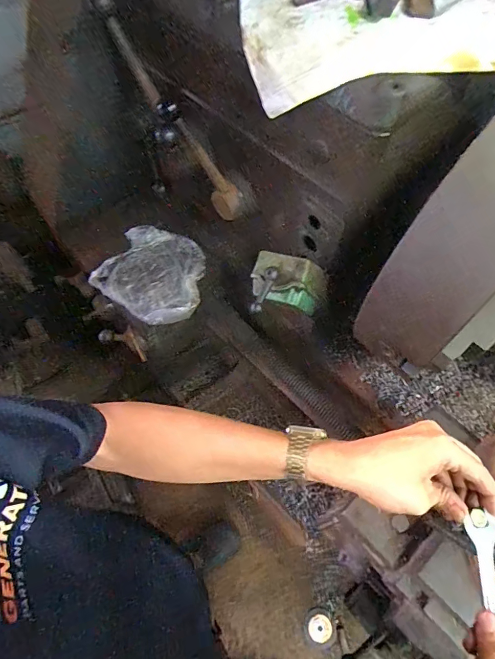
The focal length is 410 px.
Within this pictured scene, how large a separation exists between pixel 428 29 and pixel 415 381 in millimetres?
571

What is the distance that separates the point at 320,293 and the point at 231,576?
108.4cm

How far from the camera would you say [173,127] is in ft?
1.875

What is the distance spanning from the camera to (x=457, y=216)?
0.407 m

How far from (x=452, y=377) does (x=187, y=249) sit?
0.588 metres

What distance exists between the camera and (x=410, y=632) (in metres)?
0.519

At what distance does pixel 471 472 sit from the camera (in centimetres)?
34.1

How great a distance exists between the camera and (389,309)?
0.477 meters

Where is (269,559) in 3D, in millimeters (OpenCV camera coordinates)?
(69, 734, 1316)

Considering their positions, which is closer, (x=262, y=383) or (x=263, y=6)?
(x=263, y=6)

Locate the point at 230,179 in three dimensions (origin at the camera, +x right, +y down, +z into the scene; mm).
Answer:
(-27, -236, 649)

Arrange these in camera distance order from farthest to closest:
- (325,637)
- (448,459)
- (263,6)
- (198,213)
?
(325,637) > (198,213) > (263,6) > (448,459)

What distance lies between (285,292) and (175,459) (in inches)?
11.89

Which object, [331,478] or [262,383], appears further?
[262,383]

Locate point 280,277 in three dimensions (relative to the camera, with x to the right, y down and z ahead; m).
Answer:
(0.049, -0.077, 0.603)

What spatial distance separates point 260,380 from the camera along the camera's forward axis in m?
0.972

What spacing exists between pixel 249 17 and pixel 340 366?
0.623 metres

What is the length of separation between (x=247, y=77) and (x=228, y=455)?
1.554ft

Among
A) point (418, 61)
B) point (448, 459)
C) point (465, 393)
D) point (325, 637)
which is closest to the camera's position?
point (448, 459)

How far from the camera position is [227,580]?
130.2cm

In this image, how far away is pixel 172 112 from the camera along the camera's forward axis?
0.552m

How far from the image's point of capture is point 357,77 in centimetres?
45.4

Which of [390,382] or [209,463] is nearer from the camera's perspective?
[209,463]
